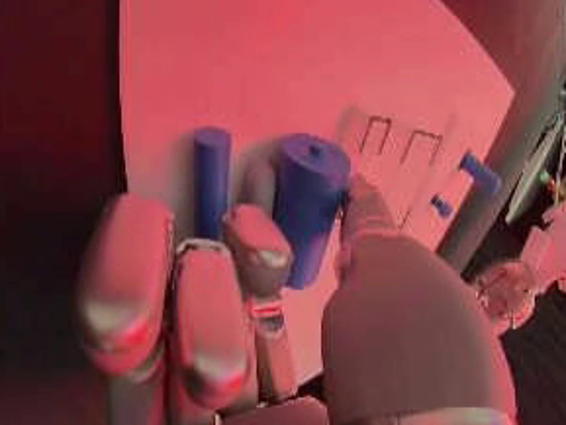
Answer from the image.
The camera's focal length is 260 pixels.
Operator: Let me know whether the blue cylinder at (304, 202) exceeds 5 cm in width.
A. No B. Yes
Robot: A
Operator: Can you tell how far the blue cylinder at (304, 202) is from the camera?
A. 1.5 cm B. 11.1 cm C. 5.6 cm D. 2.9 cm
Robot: B
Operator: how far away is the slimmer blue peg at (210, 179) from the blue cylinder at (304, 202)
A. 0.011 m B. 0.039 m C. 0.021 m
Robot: B
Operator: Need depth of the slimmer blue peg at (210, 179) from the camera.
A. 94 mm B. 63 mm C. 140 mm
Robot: A
